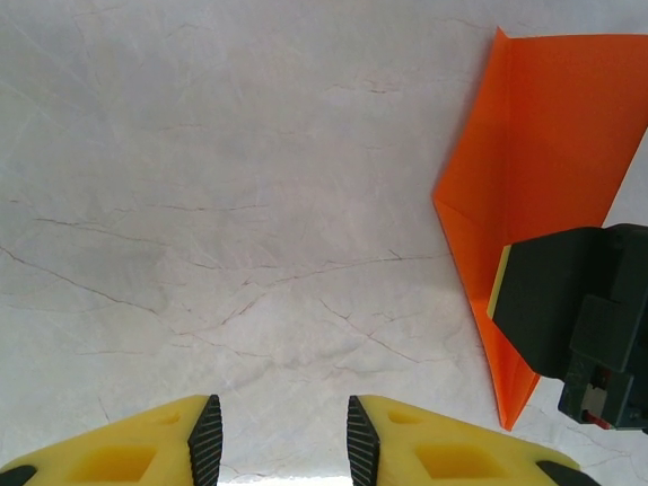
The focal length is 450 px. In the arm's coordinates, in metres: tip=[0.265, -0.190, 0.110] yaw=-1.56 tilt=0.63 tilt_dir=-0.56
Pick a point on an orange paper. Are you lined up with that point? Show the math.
Orange paper: at (555, 125)
Going straight down, the gripper lands at: (198, 352)
Offset right in the picture ≈ 0.170 m
Offset up in the picture ≈ 0.103 m
Picture right, in the arm's axes = (cos(yaw), sin(yaw)) = (cos(-1.56), sin(-1.56)) = (0.011, -1.000)
Picture up, in the arm's axes = (-sin(yaw), cos(yaw)) = (1.000, 0.011)
Move = offset right × picture right + offset up × picture up = 0.170 × (0.011, -1.000) + 0.103 × (1.000, 0.011) = (0.105, -0.169) m
Goal = tip + move = (0.265, -0.190) + (0.105, -0.169) = (0.370, -0.359) m
Distance to move = √(0.105² + (-0.169)²) = 0.199 m
Lined up (within 0.02 m)? 0.199 ≥ 0.02, so no
